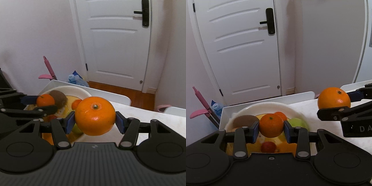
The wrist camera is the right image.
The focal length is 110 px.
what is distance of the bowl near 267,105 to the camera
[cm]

28.2 centimeters.

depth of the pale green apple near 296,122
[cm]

20.6 centimeters.

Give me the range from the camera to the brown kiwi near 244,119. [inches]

9.2 inches.

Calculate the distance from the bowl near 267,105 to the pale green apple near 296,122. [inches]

4.1 inches.

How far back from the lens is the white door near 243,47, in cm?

96.2 centimeters.

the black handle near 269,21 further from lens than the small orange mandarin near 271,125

Yes.

